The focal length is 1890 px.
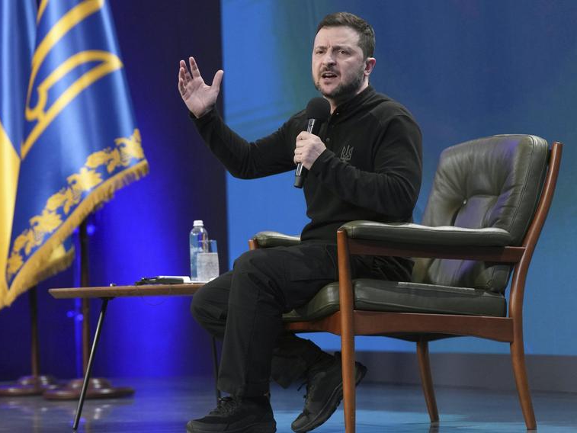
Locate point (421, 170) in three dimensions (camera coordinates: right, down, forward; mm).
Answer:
(364, -127, 5179)

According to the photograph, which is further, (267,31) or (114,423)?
(267,31)

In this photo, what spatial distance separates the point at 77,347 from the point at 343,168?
7.13m

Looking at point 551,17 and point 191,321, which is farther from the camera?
point 191,321

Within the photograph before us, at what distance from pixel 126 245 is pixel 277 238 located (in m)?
5.87

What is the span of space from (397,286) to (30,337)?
23.2ft

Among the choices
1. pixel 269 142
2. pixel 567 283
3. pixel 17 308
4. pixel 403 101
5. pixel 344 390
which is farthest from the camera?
pixel 17 308

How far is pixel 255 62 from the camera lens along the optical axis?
11506 mm

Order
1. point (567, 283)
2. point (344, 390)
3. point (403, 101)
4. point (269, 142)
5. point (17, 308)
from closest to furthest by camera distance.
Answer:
point (344, 390) < point (269, 142) < point (567, 283) < point (403, 101) < point (17, 308)

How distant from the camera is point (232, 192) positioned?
11.9 metres

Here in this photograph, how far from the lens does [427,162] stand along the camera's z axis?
943cm

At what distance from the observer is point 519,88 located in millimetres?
8510

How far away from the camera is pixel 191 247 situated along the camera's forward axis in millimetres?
8059

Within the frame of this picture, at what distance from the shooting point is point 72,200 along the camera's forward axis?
898 cm

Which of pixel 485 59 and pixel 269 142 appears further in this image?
pixel 485 59

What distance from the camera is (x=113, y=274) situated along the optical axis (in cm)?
1169

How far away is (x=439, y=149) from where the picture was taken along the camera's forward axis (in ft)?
30.5

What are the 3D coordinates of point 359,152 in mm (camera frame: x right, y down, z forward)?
(197, -179, 5240)

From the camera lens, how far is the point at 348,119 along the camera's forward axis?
541 cm

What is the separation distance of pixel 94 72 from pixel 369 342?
2118mm

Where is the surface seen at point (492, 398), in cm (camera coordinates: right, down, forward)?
(84, 74, 773)

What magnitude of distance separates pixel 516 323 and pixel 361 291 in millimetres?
649

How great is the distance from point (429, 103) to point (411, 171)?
4.41 meters
